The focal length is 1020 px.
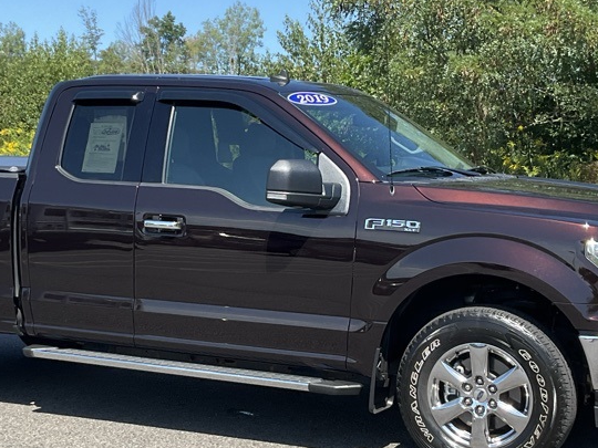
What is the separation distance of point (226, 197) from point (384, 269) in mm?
984

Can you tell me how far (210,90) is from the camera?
19.2ft

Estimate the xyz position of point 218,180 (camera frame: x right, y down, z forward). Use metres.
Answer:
(-0.45, -0.24, 5.67)

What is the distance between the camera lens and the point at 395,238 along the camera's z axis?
516cm

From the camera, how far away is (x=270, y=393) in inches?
267

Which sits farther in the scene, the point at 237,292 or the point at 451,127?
the point at 451,127

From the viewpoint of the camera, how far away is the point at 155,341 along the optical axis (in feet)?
18.9

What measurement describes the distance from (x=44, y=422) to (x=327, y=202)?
222cm

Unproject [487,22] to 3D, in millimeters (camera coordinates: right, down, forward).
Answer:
(2513, -2685, 13796)

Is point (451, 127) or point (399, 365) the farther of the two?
point (451, 127)

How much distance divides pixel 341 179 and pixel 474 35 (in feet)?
31.6

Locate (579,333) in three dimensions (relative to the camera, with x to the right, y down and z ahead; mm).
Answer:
(1320, 517, 4847)

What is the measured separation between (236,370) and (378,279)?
96cm

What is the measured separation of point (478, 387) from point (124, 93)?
268 centimetres

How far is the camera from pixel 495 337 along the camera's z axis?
4966 mm

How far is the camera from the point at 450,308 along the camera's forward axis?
5357mm

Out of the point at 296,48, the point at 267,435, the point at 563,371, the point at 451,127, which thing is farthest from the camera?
the point at 296,48

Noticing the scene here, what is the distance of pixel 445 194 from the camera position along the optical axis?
17.0ft

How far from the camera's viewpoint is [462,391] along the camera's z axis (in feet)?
16.5

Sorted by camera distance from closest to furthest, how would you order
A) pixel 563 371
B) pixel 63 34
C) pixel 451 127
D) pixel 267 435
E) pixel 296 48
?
pixel 563 371 → pixel 267 435 → pixel 451 127 → pixel 296 48 → pixel 63 34

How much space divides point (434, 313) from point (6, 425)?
2.58 m

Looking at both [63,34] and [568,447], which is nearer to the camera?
[568,447]

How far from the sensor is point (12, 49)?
48.4 metres
